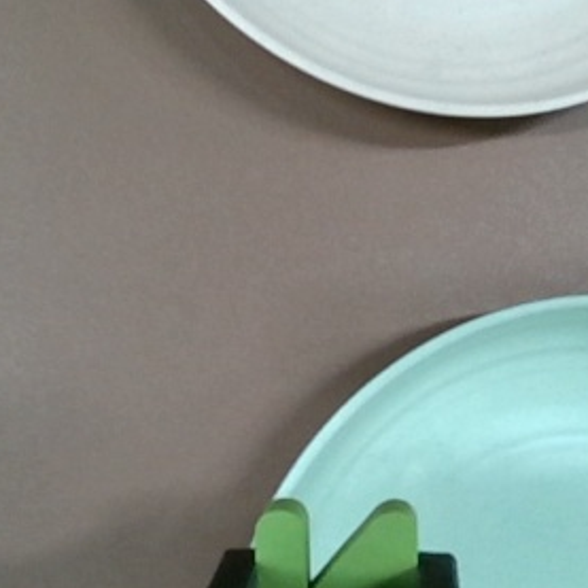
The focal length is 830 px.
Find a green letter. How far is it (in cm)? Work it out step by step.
Pixel: (374, 567)
Edges: (260, 584), (417, 584)
Apparent size = 417 − 260 = 157 px
True size ≈ 2.9 cm
Depth = focal length × true size / apparent size = 830 × 2.9 / 157 = 15.3 cm
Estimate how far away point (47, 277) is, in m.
0.222
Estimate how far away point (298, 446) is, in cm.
23.0
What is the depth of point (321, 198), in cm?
23.3
